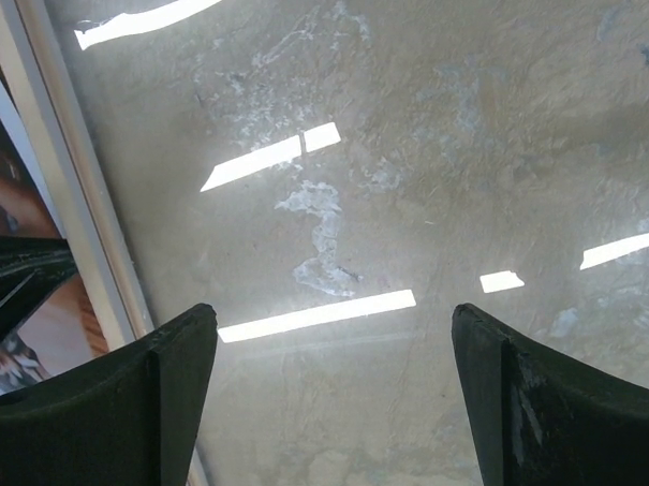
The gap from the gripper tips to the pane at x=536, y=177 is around 3.9 inches.
